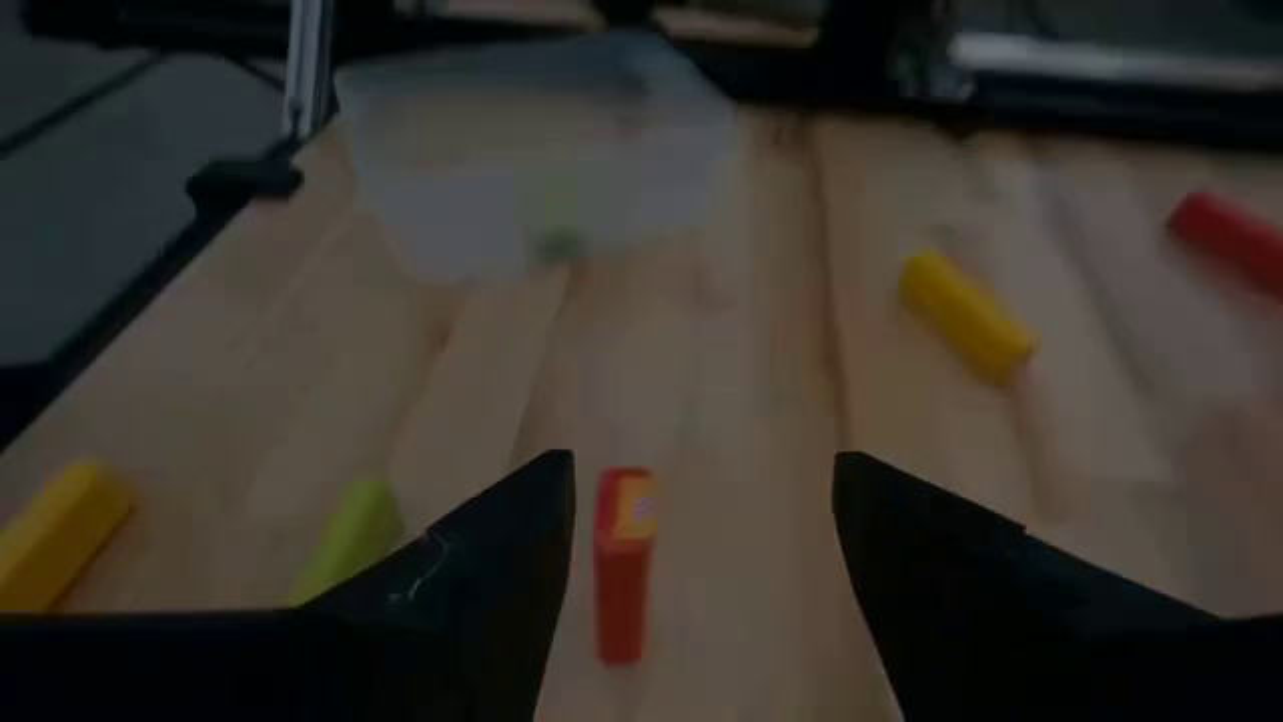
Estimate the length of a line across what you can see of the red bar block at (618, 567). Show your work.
True span ≈ 1.3 cm
Endpoints: (596, 567), (648, 567)
Apparent span = 648 − 596 = 52 px
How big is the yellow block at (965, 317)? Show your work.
True span ≈ 7.4 cm
Endpoints: (906, 262), (1017, 366)
Apparent span = √((1017 − 906)² + (366 − 262)²) = 152 px
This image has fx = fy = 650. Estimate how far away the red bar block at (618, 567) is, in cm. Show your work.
Distance = focal length × true span / apparent span = 650 × 1.3 / 52 = 16.2 cm
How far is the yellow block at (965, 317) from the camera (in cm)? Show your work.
Distance = focal length × true span / apparent span = 650 × 7.4 / 152 = 31.6 cm
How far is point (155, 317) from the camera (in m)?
0.31
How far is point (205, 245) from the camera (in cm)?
34.6
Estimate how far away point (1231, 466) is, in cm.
27.2
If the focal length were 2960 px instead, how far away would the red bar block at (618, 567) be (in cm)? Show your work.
Distance = focal length × true span / apparent span = 2960 × 1.3 / 52 = 74.0 cm
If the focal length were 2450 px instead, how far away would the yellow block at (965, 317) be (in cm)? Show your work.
Distance = focal length × true span / apparent span = 2450 × 7.4 / 152 = 119.3 cm
